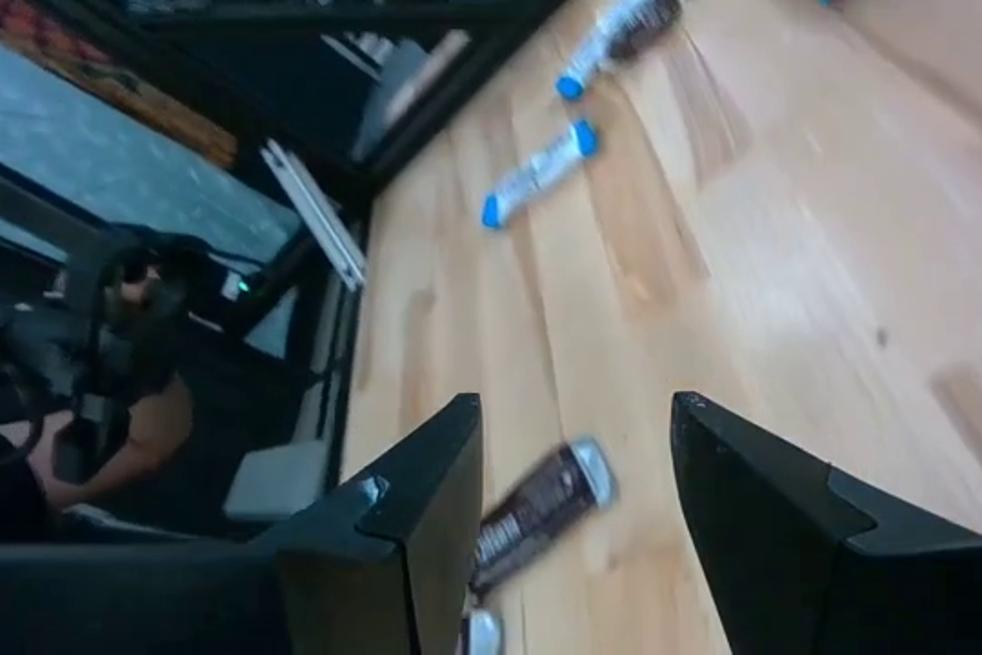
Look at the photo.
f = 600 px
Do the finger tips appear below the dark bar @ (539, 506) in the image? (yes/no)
No.

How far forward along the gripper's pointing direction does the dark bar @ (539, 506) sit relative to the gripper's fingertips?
It's 10.4 cm.

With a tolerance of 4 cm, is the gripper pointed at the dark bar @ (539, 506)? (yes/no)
No.

